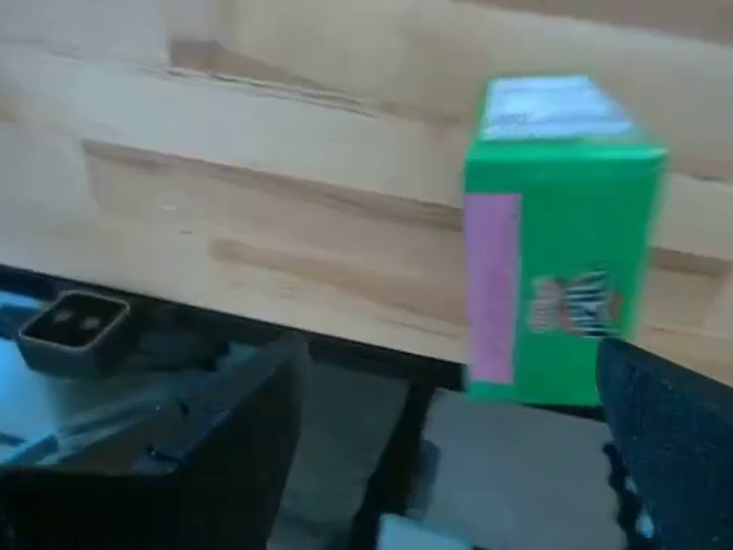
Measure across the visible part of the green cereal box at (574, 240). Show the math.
True span: about 4.0 cm
Endpoints: (464, 240), (649, 240)
Span in the image = 649 - 464 = 185 px
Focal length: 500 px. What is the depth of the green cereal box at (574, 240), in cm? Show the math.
Depth = focal length * true span / span in the image = 500 * 4.0 / 185 = 10.8 cm
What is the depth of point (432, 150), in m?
0.229
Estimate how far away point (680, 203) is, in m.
0.219
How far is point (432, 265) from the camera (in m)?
0.259
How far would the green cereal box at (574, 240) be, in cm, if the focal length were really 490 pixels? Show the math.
Depth = focal length * true span / span in the image = 490 * 4.0 / 185 = 10.6 cm
